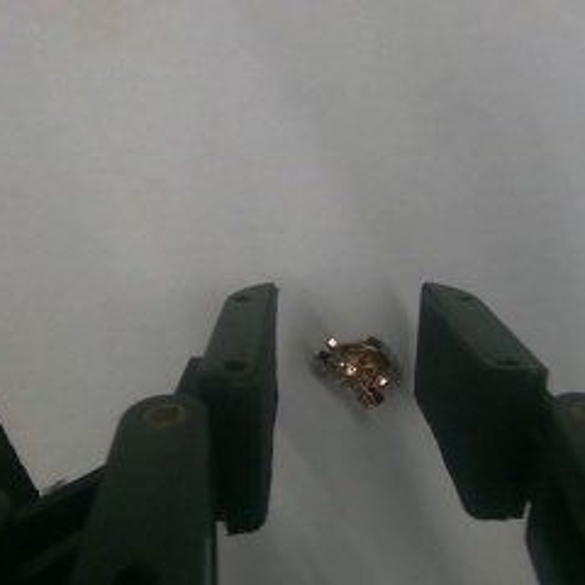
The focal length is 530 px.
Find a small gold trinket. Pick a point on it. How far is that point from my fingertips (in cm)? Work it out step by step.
Where the fingertips would meet: at (333, 323), depth ≈ 11.2 cm
Small gold trinket: at (354, 361), depth ≈ 10.9 cm
Ahead = object depth - fingertip depth = 10.9 - 11.2 = -0.3 cm
Right of the fingertips ≈ 0.4 cm
Down from the fingertips ≈ 0.8 cm
Straight-line distance = sqrt(ahead^2 + right^2 + down^2) = sqrt((-0.3)^2 + 0.4^2 + 0.8^2) = 0.9 cm
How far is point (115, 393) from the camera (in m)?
0.116
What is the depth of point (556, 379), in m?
0.115
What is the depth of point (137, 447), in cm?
6.1
